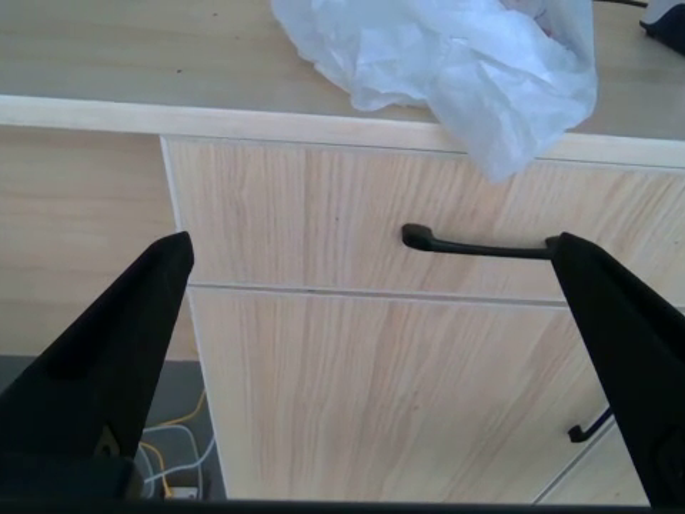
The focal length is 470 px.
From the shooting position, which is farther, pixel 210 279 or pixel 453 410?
pixel 453 410

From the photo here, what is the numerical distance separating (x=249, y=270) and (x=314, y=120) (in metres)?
0.142

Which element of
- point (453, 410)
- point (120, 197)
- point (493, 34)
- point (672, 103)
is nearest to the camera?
point (493, 34)

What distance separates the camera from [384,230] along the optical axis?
14.00 inches

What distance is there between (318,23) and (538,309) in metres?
0.299

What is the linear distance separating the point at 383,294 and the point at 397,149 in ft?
0.452

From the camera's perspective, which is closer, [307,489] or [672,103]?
[672,103]

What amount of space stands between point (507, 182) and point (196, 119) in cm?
21.4

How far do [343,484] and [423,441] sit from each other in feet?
0.507

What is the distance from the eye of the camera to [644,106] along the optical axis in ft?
1.139

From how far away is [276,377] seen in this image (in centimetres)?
47.7

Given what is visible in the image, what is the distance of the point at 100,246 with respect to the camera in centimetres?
97.5

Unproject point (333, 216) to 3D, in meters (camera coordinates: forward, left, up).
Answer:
(0.346, 0.007, 0.030)

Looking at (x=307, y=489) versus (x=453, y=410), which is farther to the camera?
(x=307, y=489)

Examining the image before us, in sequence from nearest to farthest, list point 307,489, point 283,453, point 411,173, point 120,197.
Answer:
point 411,173 → point 283,453 → point 307,489 → point 120,197

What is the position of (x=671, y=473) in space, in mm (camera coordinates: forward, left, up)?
(82, -58, -38)

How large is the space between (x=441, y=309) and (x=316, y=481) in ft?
1.212

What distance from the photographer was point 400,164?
1.046 feet

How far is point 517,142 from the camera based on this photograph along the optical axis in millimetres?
252

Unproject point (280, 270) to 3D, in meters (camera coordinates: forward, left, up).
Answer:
(0.380, 0.051, -0.011)

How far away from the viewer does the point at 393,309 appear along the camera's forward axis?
0.413 metres

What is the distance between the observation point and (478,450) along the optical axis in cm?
58.4

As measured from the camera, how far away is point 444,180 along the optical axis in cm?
32.7
